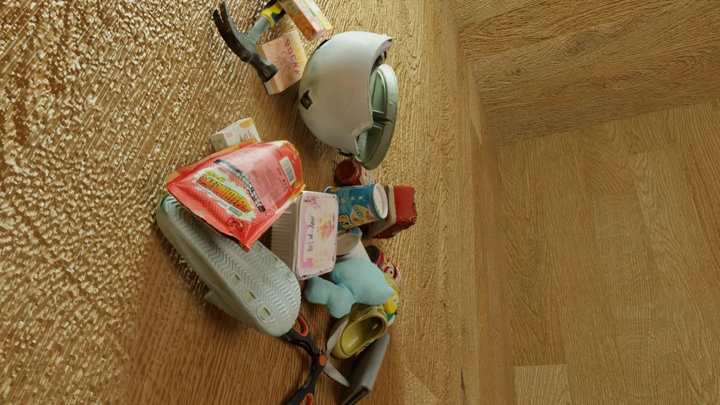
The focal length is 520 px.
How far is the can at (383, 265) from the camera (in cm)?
116.4
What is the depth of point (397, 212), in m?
1.085
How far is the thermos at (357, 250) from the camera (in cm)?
104.9
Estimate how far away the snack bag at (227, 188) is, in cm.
67.8
